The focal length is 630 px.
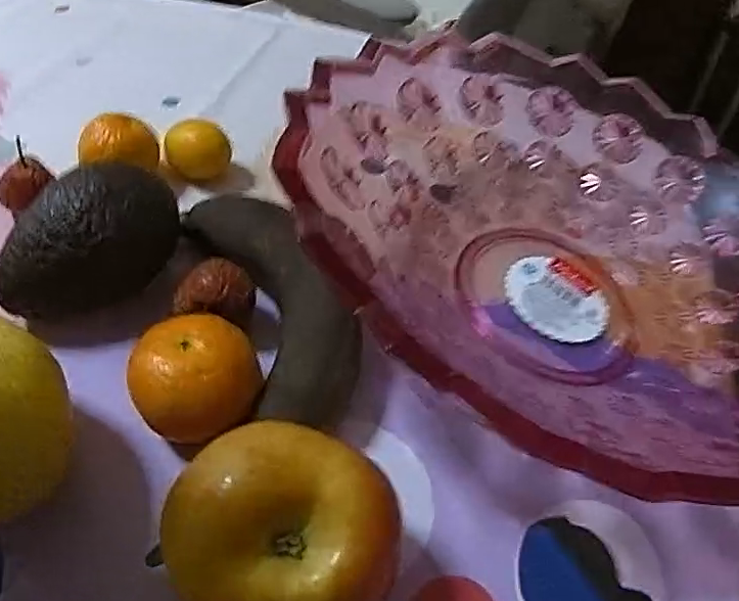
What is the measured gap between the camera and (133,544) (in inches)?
7.20

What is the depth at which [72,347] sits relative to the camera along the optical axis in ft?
0.749

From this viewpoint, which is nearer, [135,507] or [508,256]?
[135,507]

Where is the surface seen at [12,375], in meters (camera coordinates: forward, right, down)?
(0.155, -0.100, 0.021)

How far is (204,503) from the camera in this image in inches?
5.81

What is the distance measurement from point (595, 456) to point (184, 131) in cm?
23.9

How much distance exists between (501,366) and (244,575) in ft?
0.490

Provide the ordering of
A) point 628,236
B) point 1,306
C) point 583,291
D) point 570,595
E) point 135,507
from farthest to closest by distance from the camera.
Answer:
point 628,236
point 583,291
point 1,306
point 135,507
point 570,595

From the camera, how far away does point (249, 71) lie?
1.301 ft

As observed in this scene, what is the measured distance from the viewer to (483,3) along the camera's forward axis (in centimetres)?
54.8

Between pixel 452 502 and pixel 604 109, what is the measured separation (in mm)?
246

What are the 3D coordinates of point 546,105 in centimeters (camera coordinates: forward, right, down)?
(34.1, 10.5, -11.2)

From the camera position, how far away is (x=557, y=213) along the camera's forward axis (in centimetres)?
33.6

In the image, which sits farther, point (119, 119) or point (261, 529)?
point (119, 119)

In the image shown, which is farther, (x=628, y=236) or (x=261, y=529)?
(x=628, y=236)

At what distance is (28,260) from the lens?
0.207 meters

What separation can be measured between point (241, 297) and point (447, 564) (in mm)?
123

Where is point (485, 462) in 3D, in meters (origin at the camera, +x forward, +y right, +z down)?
(0.232, 0.045, 0.061)

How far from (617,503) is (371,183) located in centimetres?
17.2

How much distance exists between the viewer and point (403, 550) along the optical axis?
0.663 feet

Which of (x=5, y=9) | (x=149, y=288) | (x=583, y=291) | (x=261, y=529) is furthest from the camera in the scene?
(x=5, y=9)

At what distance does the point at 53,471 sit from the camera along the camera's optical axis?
0.161m

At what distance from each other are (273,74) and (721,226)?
29.3 centimetres
